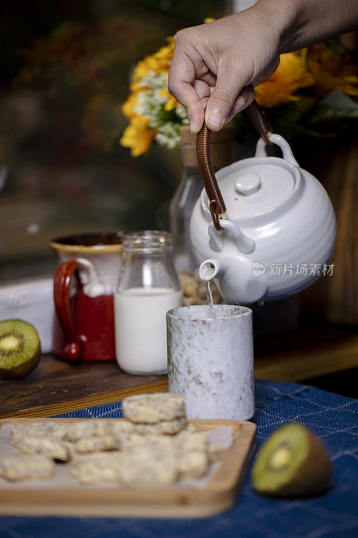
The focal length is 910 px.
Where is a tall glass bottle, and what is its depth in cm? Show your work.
Position in the image: (195, 188)
Endpoints: (176, 267), (226, 125)
Apparent size = √((226 − 176)² + (267 − 125)²) = 151 px
Actual size ≈ 15.8 cm
Distance = focal length × actual size / apparent size = 910 × 15.8 / 151 = 95.2 cm
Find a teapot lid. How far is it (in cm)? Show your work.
Position in the image: (258, 182)
Endpoints: (205, 208), (295, 160)
Apparent size = √((295 − 205)² + (208 − 160)²) = 102 px
Actual size ≈ 8.6 cm
Distance = focal length × actual size / apparent size = 910 × 8.6 / 102 = 76.7 cm
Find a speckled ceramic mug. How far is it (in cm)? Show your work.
Position in the image: (212, 361)
Endpoints: (200, 306), (224, 417)
Apparent size = √((224 − 200)² + (417 − 306)²) = 114 px
Actual size ≈ 9.0 cm
Distance = focal length × actual size / apparent size = 910 × 9.0 / 114 = 71.8 cm
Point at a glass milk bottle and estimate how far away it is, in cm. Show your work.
Position in the image: (145, 301)
Endpoints: (138, 374), (150, 230)
Apparent size = √((150 − 138)² + (374 − 230)²) = 144 px
Actual size ≈ 13.9 cm
Distance = focal length × actual size / apparent size = 910 × 13.9 / 144 = 87.8 cm
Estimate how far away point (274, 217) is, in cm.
75.3
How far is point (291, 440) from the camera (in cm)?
62.5
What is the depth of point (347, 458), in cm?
67.6
